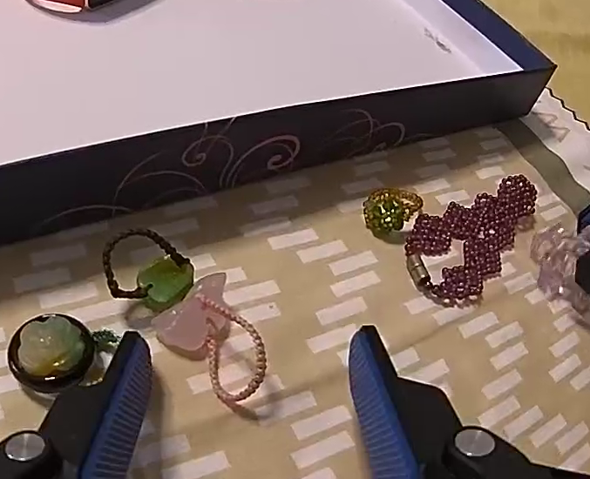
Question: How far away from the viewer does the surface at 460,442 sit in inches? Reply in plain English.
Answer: Somewhere near 3.1 in.

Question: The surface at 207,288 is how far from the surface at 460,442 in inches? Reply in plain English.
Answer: I get 3.4 in.

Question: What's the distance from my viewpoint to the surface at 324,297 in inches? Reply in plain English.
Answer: Approximately 6.1 in.

